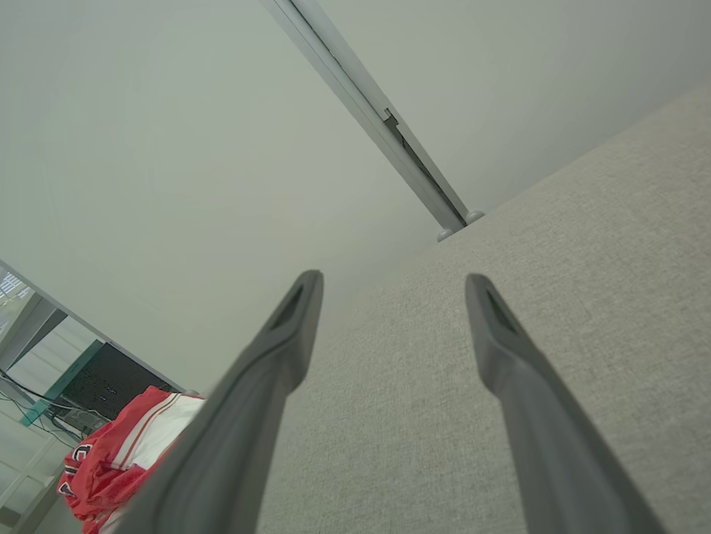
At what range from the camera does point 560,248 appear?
0.269 meters

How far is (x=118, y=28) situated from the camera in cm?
63.6

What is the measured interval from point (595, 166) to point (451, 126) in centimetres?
33.3

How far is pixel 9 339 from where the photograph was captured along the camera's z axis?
4.721 ft

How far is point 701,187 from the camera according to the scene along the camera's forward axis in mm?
215

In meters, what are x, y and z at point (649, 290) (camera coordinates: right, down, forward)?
(0.172, 0.014, 0.191)

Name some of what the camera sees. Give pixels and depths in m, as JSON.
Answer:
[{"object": "garment", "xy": [126, 453], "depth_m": 0.471}]

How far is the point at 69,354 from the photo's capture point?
8.996 ft

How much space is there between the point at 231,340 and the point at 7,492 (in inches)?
100.11

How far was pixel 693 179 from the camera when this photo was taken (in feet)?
0.735

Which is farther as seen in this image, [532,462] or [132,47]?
[132,47]

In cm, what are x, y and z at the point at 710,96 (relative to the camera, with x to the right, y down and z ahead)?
(31.6, -15.2, 27.6)

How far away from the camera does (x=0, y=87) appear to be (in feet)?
2.423

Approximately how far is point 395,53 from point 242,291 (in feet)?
2.066

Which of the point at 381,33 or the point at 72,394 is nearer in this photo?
the point at 381,33

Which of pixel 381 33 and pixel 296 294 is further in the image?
pixel 381 33

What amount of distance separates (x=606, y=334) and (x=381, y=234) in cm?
58.5

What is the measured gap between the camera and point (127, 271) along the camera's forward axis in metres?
0.953
